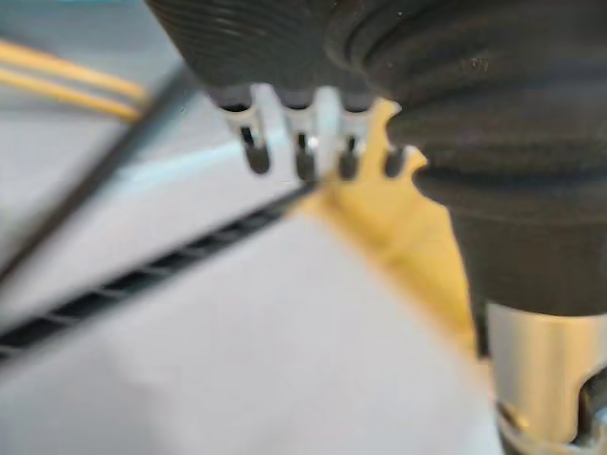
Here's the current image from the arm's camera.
What's the range from the camera to the spot at pixel column 541, row 393?
Answer: 7.1 centimetres
Let me know the depth of the spot at pixel column 402, row 90.
Answer: 7.0 centimetres
need distance the spot at pixel column 402, row 90 to the spot at pixel column 443, row 169
Answer: 2.1 centimetres
Depth reading at the spot at pixel column 367, row 50?
Answer: 7.1 centimetres
Tell me if the spot at pixel column 443, row 169 is nearer to the camera than 10 centimetres.
Answer: yes
What is the depth value of the spot at pixel column 509, row 287?
Answer: 6.6 centimetres
